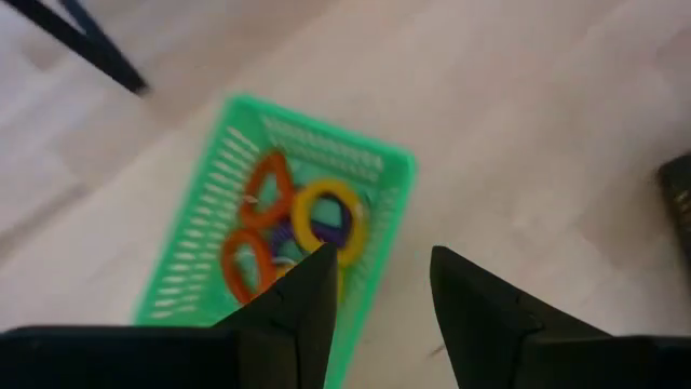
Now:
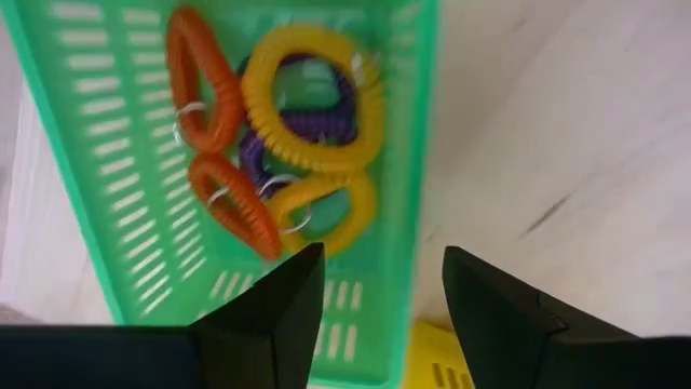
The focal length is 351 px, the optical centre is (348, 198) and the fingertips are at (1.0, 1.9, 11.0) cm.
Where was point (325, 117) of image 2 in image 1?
[331, 231]
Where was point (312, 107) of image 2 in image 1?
[325, 224]
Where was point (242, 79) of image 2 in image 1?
[294, 195]
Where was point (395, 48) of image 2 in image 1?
[382, 205]
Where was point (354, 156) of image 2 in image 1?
[340, 257]
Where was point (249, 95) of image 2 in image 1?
[295, 204]
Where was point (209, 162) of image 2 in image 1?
[247, 233]
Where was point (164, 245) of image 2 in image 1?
[182, 288]
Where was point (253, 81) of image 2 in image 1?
[301, 198]
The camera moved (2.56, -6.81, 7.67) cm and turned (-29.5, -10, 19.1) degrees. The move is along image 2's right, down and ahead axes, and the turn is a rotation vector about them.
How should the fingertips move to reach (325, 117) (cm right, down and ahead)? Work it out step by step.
In image 1: (331, 231)
Lens distortion: small
Corrected for the turn = (331, 231) rotated by (29.5, 10, -19.1) degrees = (374, 37)
Parallax in y = 37 - 117 = -80 px
Pixels from centre = 37 - 198 = -161 px
Depth = (focal length * move down - pixels from centre * move ahead) / parallax = (351 * (-6.81) - (-161) * 7.67) / (-80) = (-2390.31 - (-1234.87)) / (-80) = -1155.44 / (-80) = 14.4 cm
Right of the camera = (x - centre x) * depth / focal length = (325 - 348) * 14.4 / 351 = -0.9 cm
Down from the camera = (y - centre y) * depth / focal length = (117 - 198) * 14.4 / 351 = -3.3 cm
Offset = (right, down, depth) - fingertips = (-0.9, -3.3, 14.4) - (1.0, 1.9, 11.0) = (-1.9, -5.2, 3.4) cm
If I closed now, would that point be between the fingertips? no
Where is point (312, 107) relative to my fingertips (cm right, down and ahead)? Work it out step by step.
In image 1: (325, 224)
Lens distortion: small
Corrected for the turn = (325, 224) rotated by (29.5, 10, -19.1) degrees = (366, 31)
Parallax in y = 31 - 107 = -76 px
Pixels from centre = 31 - 198 = -167 px
Depth = (focal length * move down - pixels from centre * move ahead) / parallax = (351 * (-6.81) - (-167) * 7.67) / (-76) = (-2390.31 - (-1280.89)) / (-76) = -1109.42 / (-76) = 14.6 cm
Right of the camera = (x - centre x) * depth / focal length = (312 - 348) * 14.6 / 351 = -1.5 cm
Down from the camera = (y - centre y) * depth / focal length = (107 - 198) * 14.6 / 351 = -3.8 cm
Offset = (right, down, depth) - fingertips = (-1.5, -3.8, 14.6) - (1.0, 1.9, 11.0) = (-2.5, -5.7, 3.6) cm
If I closed now, would that point be between the fingertips? no
